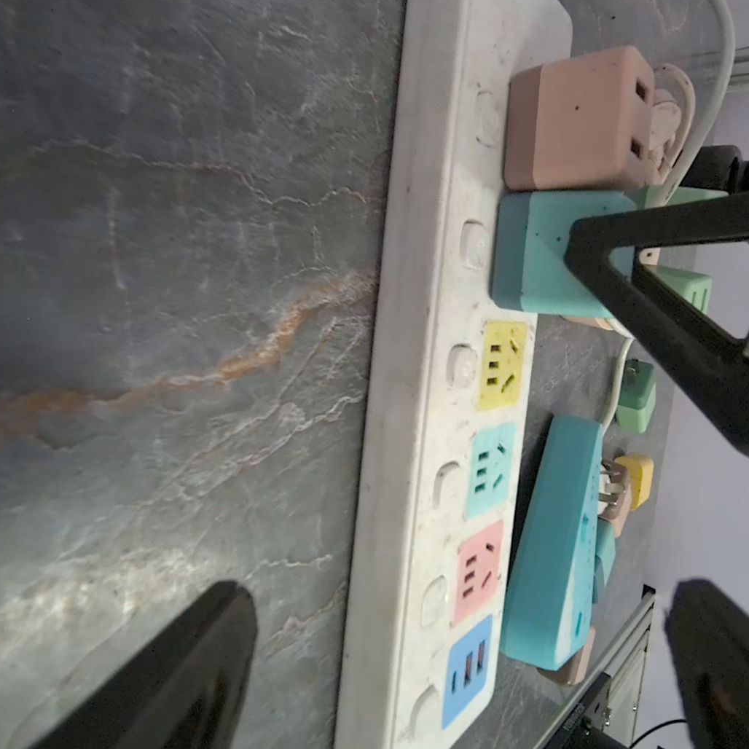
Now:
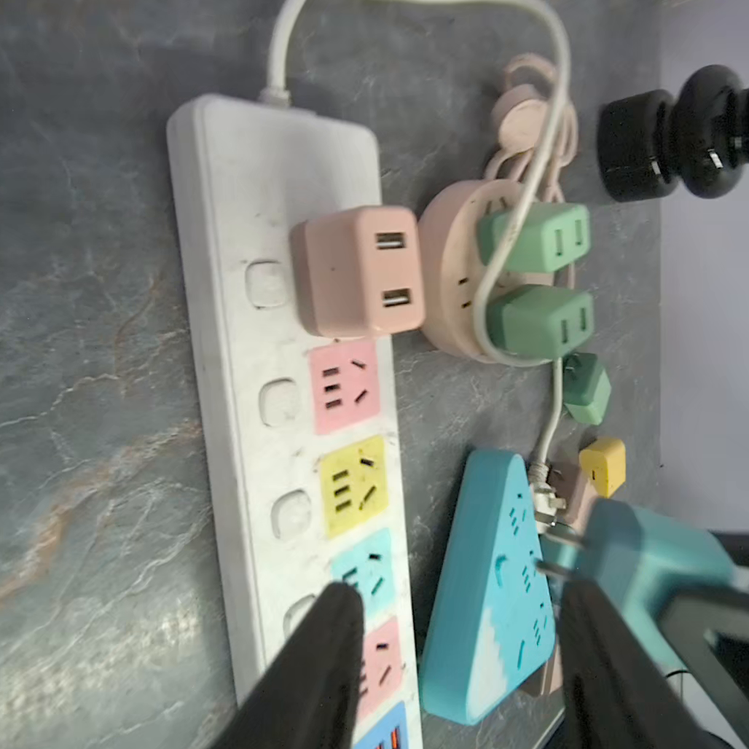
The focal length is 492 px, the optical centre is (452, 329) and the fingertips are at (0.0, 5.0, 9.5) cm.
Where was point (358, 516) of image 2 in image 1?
[499, 398]
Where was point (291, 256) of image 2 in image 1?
[508, 102]
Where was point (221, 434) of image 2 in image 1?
[420, 262]
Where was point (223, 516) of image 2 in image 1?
[394, 359]
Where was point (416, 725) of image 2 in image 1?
[495, 651]
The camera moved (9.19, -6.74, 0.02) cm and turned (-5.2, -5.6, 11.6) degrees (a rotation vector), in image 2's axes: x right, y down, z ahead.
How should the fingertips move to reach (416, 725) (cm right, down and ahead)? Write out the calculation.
Same point in image 1: (495, 651)
Lens distortion: small
Without the rotation = (495, 651) rotated by (5.2, 5.6, -11.6) degrees = (598, 577)
Disparity in x = 598 - 416 = 182 px
Pixels from centre = 598 - 452 = 146 px
Depth = (focal length · move right - pixels from centre · move ahead) / disparity = (492 · 9.19 - 146 · 0.02) / 182 = (4521.48 - 2.92) / 182 = 4518.56 / 182 = 24.8 cm
Right of the camera ≈ -1.8 cm
Down from the camera ≈ 18.8 cm
Offset = (right, down, depth) - fingertips = (-1.8, 18.8, 24.8) - (0.0, 5.0, 9.5) = (-1.8, 13.8, 15.3) cm
Between the fingers? no
